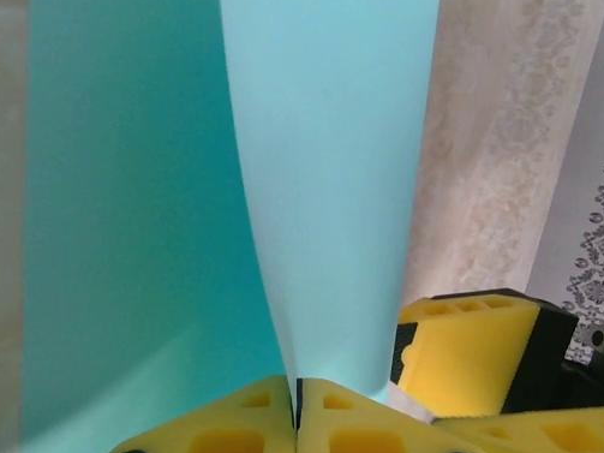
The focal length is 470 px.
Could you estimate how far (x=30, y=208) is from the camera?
0.238 feet

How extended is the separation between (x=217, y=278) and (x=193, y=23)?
5.6cm

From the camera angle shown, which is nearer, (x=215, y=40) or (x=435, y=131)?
(x=215, y=40)

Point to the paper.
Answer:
(326, 178)

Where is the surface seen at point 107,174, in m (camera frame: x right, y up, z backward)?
(-0.034, 0.009, -0.082)

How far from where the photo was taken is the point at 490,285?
38.0cm

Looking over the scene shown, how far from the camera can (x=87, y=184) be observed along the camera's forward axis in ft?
0.260

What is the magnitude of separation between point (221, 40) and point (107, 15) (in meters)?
0.025

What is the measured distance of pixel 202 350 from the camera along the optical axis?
11.5cm

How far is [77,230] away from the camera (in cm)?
8.0

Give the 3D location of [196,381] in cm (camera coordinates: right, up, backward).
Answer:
(-2.6, -3.9, -11.7)

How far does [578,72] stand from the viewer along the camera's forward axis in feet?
1.457

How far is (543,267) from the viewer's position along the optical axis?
1.996ft

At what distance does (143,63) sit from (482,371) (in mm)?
150

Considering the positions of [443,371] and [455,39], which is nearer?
[443,371]

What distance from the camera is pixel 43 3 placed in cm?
6.6

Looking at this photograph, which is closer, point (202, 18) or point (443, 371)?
point (202, 18)

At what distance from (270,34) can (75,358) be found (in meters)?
0.078
